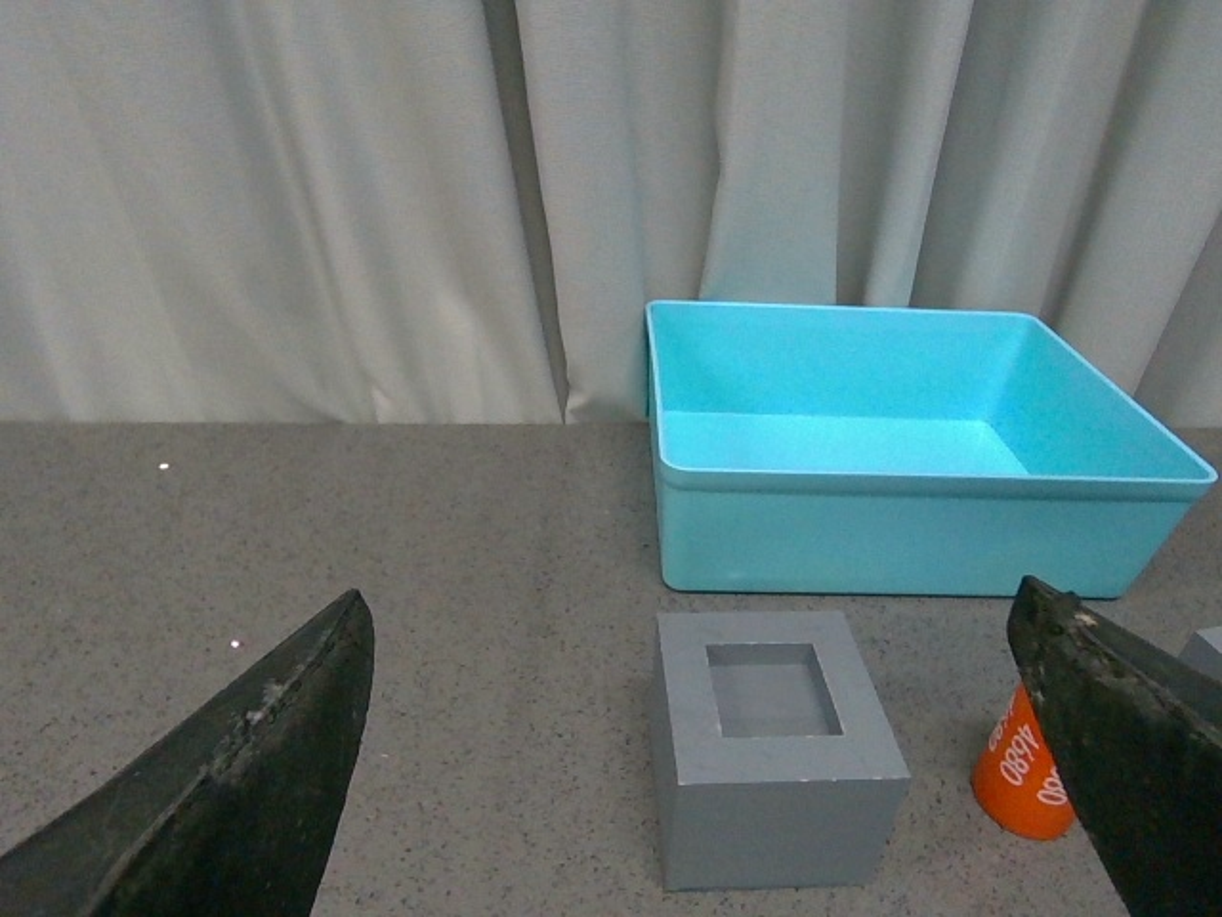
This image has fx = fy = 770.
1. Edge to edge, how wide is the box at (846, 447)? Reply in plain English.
The width of the box at (846, 447) is 32.3 centimeters.
